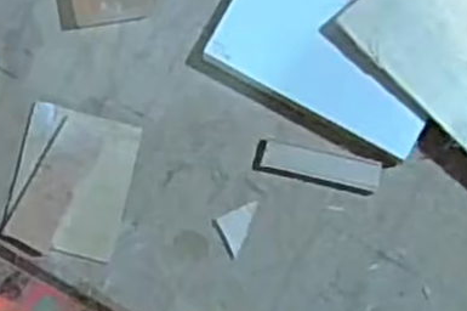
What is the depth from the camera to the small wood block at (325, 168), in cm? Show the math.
Edge pixels: (255, 152), (379, 181)
Physical size across the line of sight: about 8.1 cm
Size in the image = sqrt((379 - 255)^2 + (181 - 152)^2) = 127 px
Focal length: about 870 px
Distance = focal length * physical size / size in the image = 870 * 8.1 / 127 = 55.5 cm
